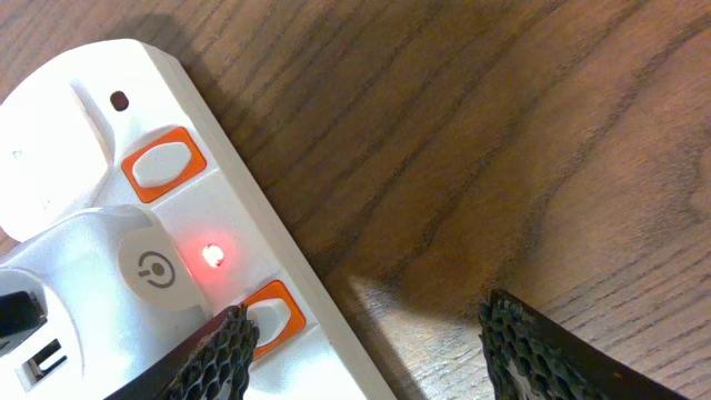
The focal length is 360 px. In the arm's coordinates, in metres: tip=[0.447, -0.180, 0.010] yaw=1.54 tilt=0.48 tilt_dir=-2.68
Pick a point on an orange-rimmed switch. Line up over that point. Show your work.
Orange-rimmed switch: at (278, 311)
Spot straight below the gripper: (369, 303)
Offset right in the image ≈ -0.023 m
Offset up in the image ≈ 0.002 m
Image right, in the arm's axes = (cos(yaw), sin(yaw)) = (cos(1.54), sin(1.54)) = (0.031, 1.000)
Image up, in the arm's axes = (-sin(yaw), cos(yaw)) = (-1.000, 0.031)
Move = offset right × image right + offset up × image up = -0.023 × (0.031, 1.000) + 0.002 × (-1.000, 0.031) = (-0.003, -0.023) m
New position = tip + move = (0.447, -0.180) + (-0.003, -0.023) = (0.444, -0.203) m
Length of the move = √((-0.003)² + (-0.023)²) = 0.023 m
Lined up already (within 0.02 m)? 0.023 ≥ 0.02, so no
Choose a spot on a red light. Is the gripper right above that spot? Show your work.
Red light: at (211, 255)
Spot straight below the gripper: (369, 303)
Offset right in the image ≈ -0.042 m
Offset up in the image ≈ 0.019 m
Image right, in the arm's axes = (cos(yaw), sin(yaw)) = (cos(1.54), sin(1.54)) = (0.031, 1.000)
Image up, in the arm's axes = (-sin(yaw), cos(yaw)) = (-1.000, 0.031)
Move = offset right × image right + offset up × image up = -0.042 × (0.031, 1.000) + 0.019 × (-1.000, 0.031) = (-0.020, -0.041) m
New position = tip + move = (0.447, -0.180) + (-0.020, -0.041) = (0.427, -0.221) m
Length of the move = √((-0.020)² + (-0.041)²) = 0.046 m
Lined up (within 0.02 m)? 0.046 ≥ 0.02, so no
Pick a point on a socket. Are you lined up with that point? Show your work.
Socket: at (100, 132)
Spot straight below the gripper: (369, 303)
Offset right in the image ≈ -0.078 m
Offset up in the image ≈ 0.055 m
Image right, in the arm's axes = (cos(yaw), sin(yaw)) = (cos(1.54), sin(1.54)) = (0.031, 1.000)
Image up, in the arm's axes = (-sin(yaw), cos(yaw)) = (-1.000, 0.031)
Move = offset right × image right + offset up × image up = -0.078 × (0.031, 1.000) + 0.055 × (-1.000, 0.031) = (-0.057, -0.076) m
New position = tip + move = (0.447, -0.180) + (-0.057, -0.076) = (0.390, -0.256) m
Length of the move = √((-0.057)² + (-0.076)²) = 0.095 m
Lined up (within 0.02 m)? 0.095 ≥ 0.02, so no
